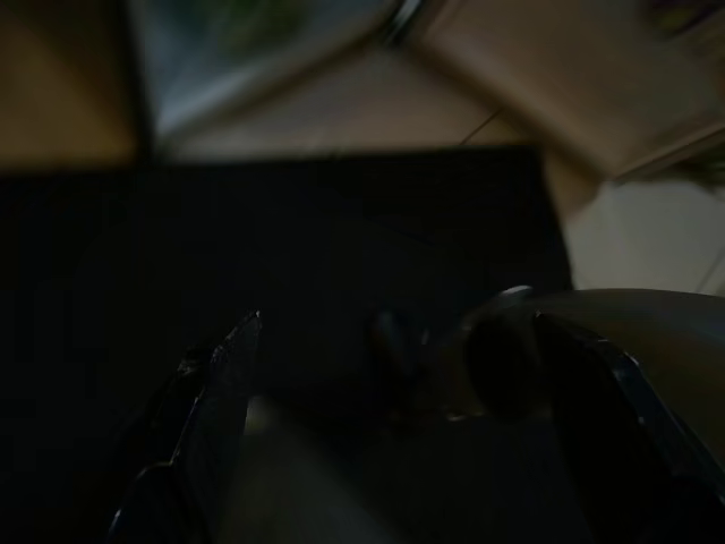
Report the point-to-point distance between point (373, 71) and point (568, 166).
(1) 28.6 centimeters (2) 44.8 centimeters
=> 2
Is point (568, 166) more than 40 centimeters from where the picture was taken?
(1) Yes (2) No
=> 1
I'm wondering how far point (671, 425) is from point (156, 503).
(1) 7.8 centimeters (2) 3.6 centimeters
=> 1
How far does the camera sit from point (373, 71)?
(1) 21.7 centimeters (2) 87.8 centimeters (3) 10.8 centimeters (4) 43.6 centimeters
=> 2
Can you tell if point (395, 18) is closer to the camera than point (156, 503)?
(1) No (2) Yes
=> 1
Point (616, 146) — depth?
(1) 88.2 centimeters (2) 58.6 centimeters
=> 1
For this image, determine the depth of point (485, 155).
(1) 89.0 centimeters (2) 195.4 centimeters
=> 1
